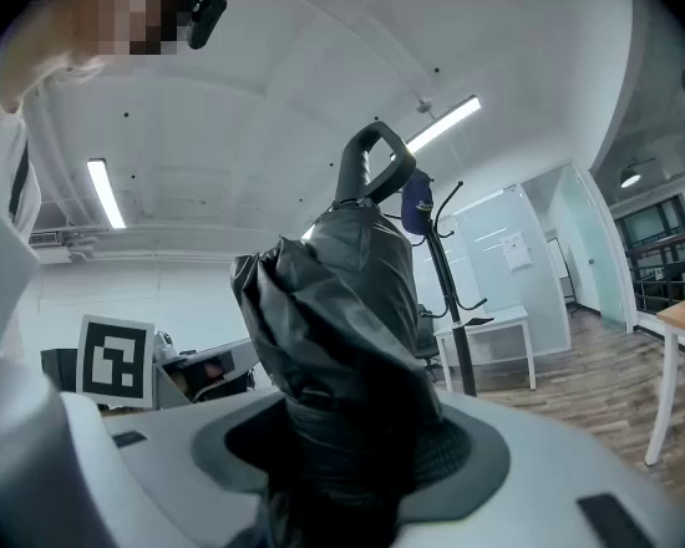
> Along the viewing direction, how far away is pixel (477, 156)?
244 cm
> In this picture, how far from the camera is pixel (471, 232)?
259 cm
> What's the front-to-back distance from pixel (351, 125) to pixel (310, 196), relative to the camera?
139 cm
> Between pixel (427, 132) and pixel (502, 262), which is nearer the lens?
pixel (427, 132)
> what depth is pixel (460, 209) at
272 cm
